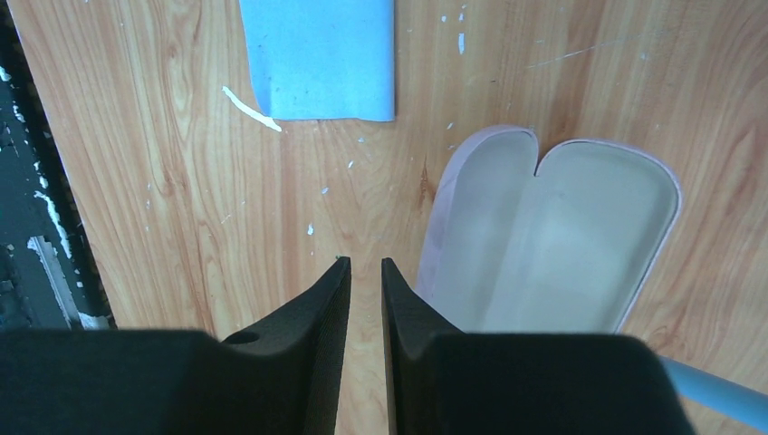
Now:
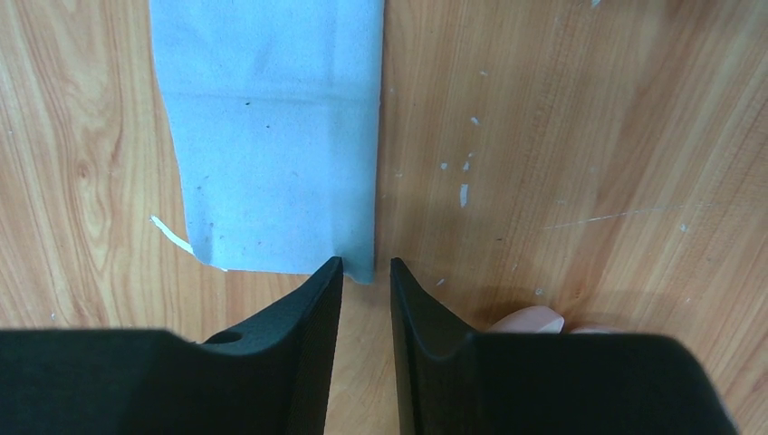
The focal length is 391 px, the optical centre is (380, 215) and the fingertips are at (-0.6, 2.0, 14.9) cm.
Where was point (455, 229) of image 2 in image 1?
[457, 75]
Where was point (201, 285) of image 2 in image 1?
[261, 146]
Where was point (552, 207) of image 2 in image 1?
[533, 47]
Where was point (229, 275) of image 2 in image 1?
[283, 135]
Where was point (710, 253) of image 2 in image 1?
[669, 78]
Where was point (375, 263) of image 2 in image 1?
[395, 106]
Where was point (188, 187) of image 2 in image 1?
[252, 45]
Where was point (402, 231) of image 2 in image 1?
[416, 79]
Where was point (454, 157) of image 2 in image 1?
[451, 9]
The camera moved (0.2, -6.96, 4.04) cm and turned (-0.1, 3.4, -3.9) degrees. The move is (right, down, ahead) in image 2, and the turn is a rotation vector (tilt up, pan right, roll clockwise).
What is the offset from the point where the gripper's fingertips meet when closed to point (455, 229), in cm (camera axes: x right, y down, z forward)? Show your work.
In image 1: (457, 75)
Lens distortion: small
Corrected for the turn = (457, 75) rotated by (0.1, -3.4, 3.9) degrees = (442, 80)
Shift in y = 80 - 229 = -149 px
Pixels from centre = 80 - 215 = -135 px
Depth = (focal length * move down - pixels from centre * move ahead) / shift = (391 * (-6.96) - (-135) * 4.04) / (-149) = (-2721.36 - (-545.4)) / (-149) = -2175.96 / (-149) = 14.6 cm
Right of the camera = (x - centre x) * depth / focal length = (455 - 380) * 14.6 / 391 = 2.8 cm
Down from the camera = (y - centre y) * depth / focal length = (229 - 215) * 14.6 / 391 = 0.5 cm
From the fingertips = (right, down, depth) - fingertips = (2.8, 0.5, 14.6) - (-0.6, 2.0, 14.9) = (3.4, -1.5, -0.3) cm
Is that point where the fingertips would close? maybe
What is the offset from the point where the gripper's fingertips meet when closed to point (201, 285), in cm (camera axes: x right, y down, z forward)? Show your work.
In image 1: (261, 146)
Lens distortion: small
Corrected for the turn = (261, 146) rotated by (0.1, -3.4, 3.9) degrees = (240, 135)
Shift in y = 135 - 285 = -150 px
Pixels from centre = 135 - 215 = -80 px
Depth = (focal length * move down - pixels from centre * move ahead) / shift = (391 * (-6.96) - (-80) * 4.04) / (-150) = (-2721.36 - (-323.2)) / (-150) = -2398.16 / (-150) = 16.0 cm
Right of the camera = (x - centre x) * depth / focal length = (201 - 380) * 16.0 / 391 = -7.3 cm
Down from the camera = (y - centre y) * depth / focal length = (285 - 215) * 16.0 / 391 = 2.9 cm
From the fingertips = (right, down, depth) - fingertips = (-7.3, 2.9, 16.0) - (-0.6, 2.0, 14.9) = (-6.7, 0.9, 1.1) cm
Is that point where the fingertips would close? no
